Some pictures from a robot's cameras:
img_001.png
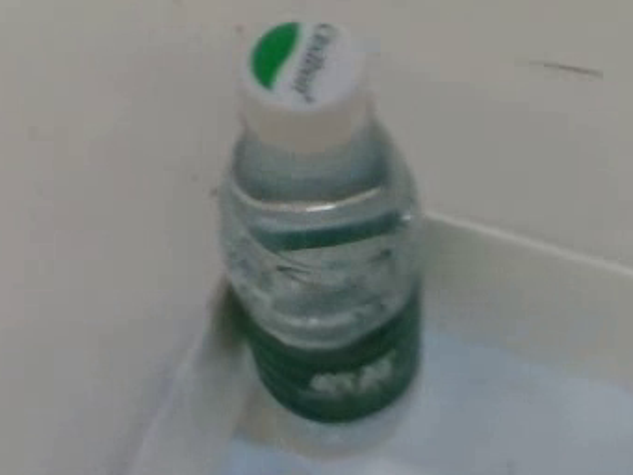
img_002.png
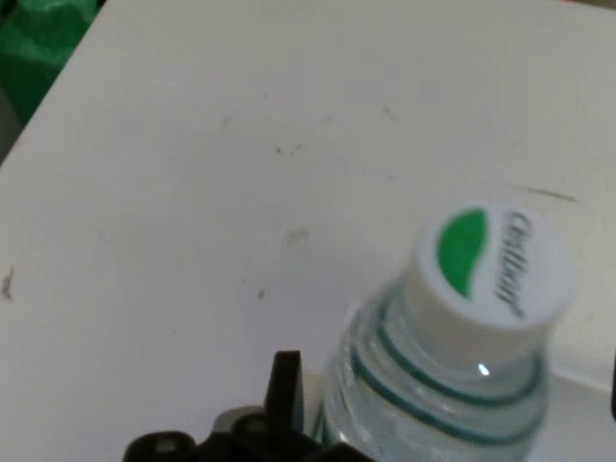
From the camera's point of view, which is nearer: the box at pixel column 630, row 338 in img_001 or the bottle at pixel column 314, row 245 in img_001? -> The bottle
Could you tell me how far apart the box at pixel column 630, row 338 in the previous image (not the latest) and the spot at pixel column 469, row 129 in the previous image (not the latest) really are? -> 0.147 m
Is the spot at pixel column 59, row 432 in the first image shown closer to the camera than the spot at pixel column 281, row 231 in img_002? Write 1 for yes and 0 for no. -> 0
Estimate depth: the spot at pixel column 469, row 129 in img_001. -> 0.501 m
